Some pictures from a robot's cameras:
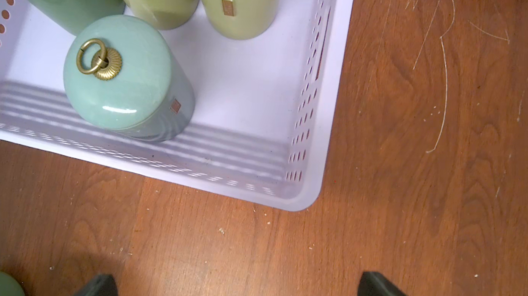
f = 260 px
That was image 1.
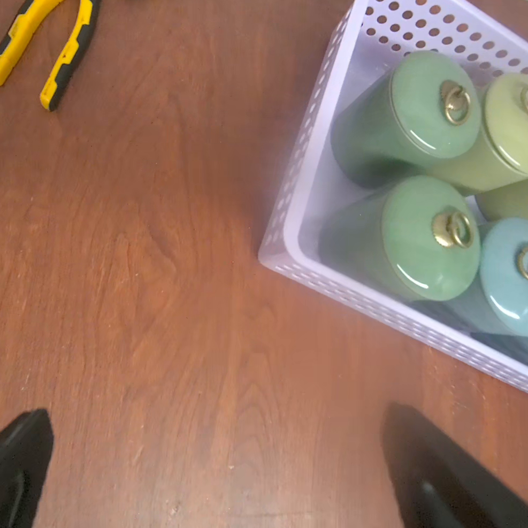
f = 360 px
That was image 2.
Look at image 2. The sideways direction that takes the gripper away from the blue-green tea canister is left.
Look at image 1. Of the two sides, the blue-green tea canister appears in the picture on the left.
